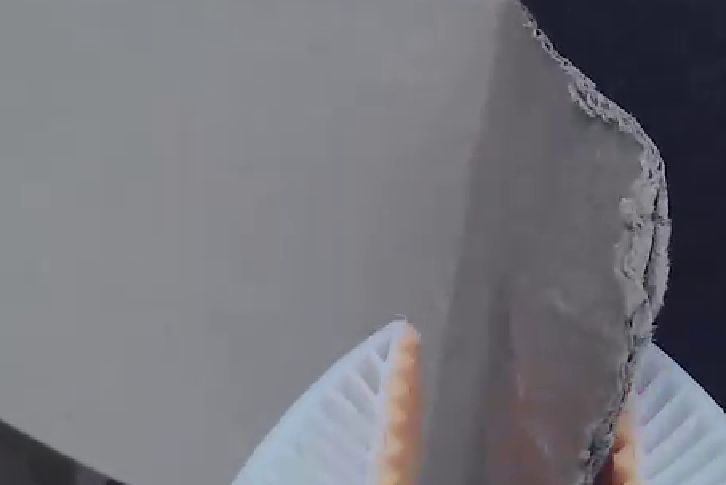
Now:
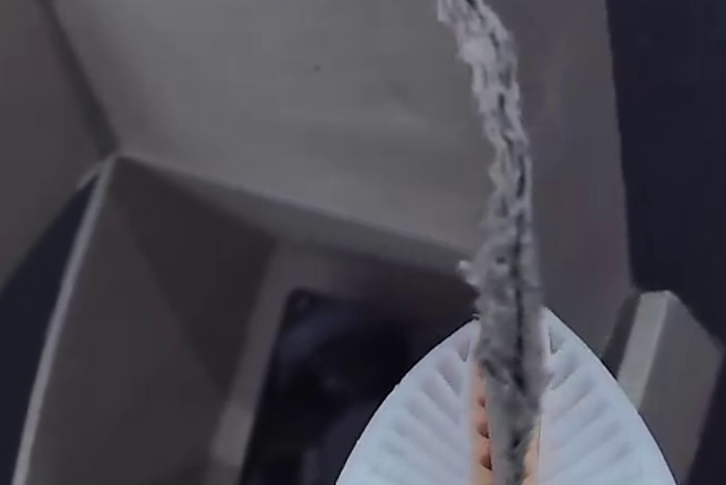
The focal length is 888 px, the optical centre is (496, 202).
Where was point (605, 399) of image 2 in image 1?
moved
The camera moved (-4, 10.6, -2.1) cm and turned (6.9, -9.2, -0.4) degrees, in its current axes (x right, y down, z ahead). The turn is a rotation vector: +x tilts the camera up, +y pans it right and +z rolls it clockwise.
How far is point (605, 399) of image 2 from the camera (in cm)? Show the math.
In image 1: it moved, so can't triangulate
Depth by eye ≈ 12.3 cm
